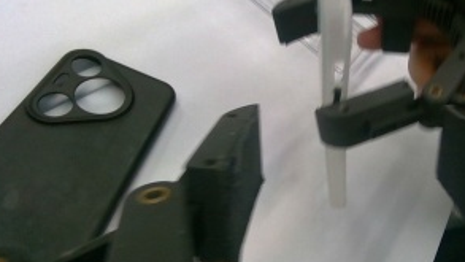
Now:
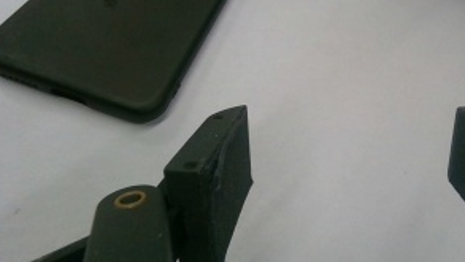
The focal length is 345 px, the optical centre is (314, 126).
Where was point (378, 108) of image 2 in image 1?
out of view
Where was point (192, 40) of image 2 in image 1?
[96, 229]
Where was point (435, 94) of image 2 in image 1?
[339, 240]
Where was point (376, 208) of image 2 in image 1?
out of view
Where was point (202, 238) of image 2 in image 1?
on the gripper
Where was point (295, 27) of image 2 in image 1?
hidden
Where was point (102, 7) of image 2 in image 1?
[1, 205]
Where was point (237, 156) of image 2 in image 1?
on the gripper
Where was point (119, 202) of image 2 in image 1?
on the gripper
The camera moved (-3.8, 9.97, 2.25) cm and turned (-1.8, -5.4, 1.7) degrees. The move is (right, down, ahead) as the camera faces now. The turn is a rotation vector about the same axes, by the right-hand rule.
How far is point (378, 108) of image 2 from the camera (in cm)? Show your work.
Match in image 1: out of view, so can't triangulate
Depth ~ 21.3 cm
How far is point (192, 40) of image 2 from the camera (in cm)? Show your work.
Match in image 1: (96, 229)
Lens distortion: small
With the camera's turn undone = (96, 229) rotated by (1.8, 5.4, -1.7) degrees = (143, 218)
Parallax in y = 218 - 40 = 178 px
Pixels from centre = 218 - 126 = 92 px
Depth = (focal length * move down - pixels from centre * move ahead) / parallax = (345 * 9.97 - 92 * 2.25) / 178 = (3439.65 - 207) / 178 = 3232.65 / 178 = 18.2 cm
